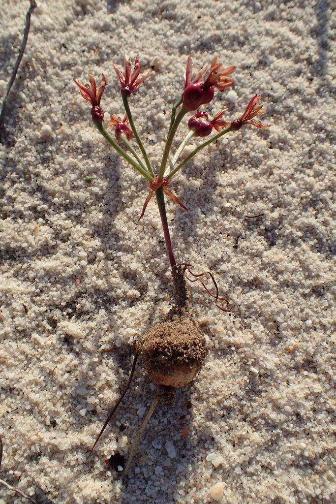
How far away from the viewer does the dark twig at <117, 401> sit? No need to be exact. 15 centimetres
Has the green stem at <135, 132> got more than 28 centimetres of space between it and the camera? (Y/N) N
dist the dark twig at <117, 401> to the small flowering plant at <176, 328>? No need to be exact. 3 centimetres
